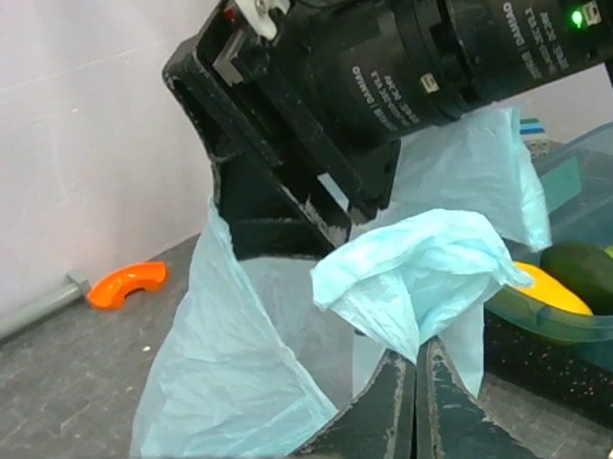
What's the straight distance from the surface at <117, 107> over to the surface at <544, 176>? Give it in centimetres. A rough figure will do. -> 48
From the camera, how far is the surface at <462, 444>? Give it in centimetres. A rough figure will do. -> 8
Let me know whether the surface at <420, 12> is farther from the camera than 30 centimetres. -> No
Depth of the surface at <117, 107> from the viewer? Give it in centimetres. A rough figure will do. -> 74
